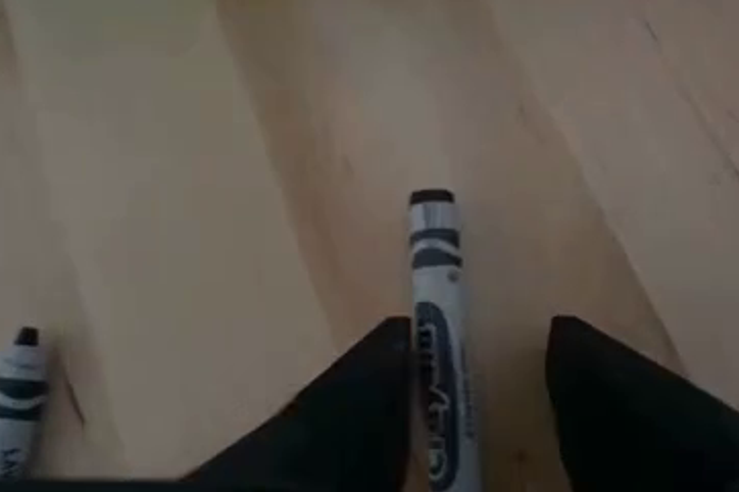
The thin silver-grey paper-wrapped crayon at (13, 405) within 4.5 cm of the fingers' ends? Reply YES or NO.
NO
